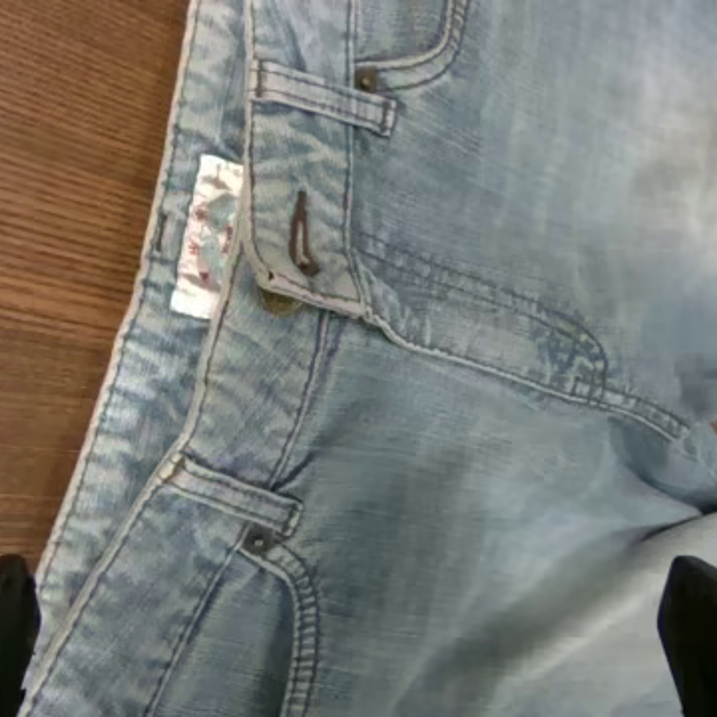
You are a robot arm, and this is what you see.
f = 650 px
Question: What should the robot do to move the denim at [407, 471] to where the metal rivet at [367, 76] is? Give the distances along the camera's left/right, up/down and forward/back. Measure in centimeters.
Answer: Left 1.7 cm, up 14.7 cm and back 3.2 cm.

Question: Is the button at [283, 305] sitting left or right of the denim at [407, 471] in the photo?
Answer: Left.

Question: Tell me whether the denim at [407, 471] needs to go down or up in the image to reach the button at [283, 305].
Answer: Up.

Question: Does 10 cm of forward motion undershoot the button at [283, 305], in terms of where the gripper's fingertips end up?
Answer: Yes.

